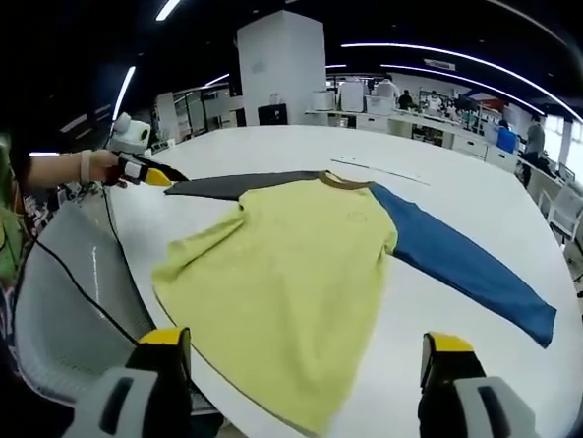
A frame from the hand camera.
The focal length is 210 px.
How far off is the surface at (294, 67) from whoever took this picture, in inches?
96.1 inches
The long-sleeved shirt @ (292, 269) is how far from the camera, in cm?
24.4 centimeters
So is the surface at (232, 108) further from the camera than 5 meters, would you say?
no
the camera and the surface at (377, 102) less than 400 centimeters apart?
yes
